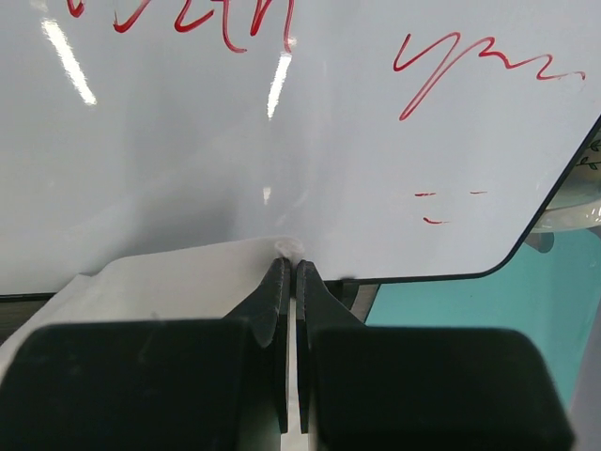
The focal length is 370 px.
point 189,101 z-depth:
16.7 cm
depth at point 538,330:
36.1 cm
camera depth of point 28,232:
18.7 cm
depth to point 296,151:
19.5 cm
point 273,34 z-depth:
15.7 cm
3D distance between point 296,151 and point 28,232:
14.4 cm
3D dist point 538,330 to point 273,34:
37.1 cm
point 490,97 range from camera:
20.1 cm
